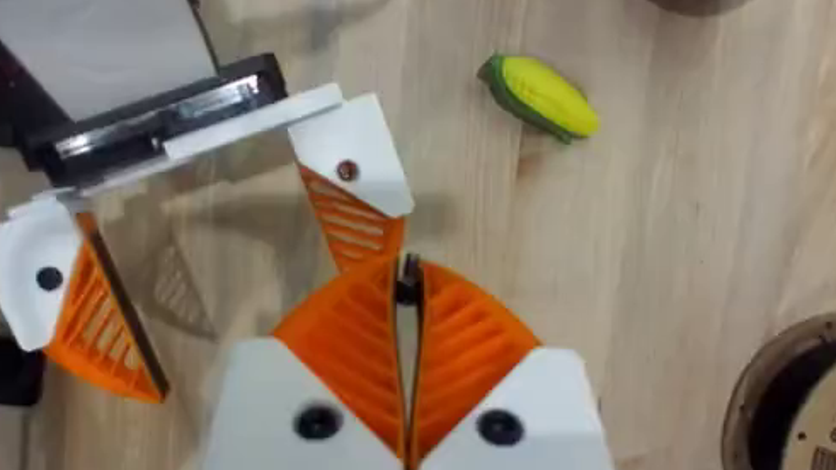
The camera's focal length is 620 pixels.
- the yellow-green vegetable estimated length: 9.0 cm
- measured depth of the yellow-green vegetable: 41.9 cm
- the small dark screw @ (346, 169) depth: 26.7 cm
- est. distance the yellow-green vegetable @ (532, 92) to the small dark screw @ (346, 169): 20.5 cm
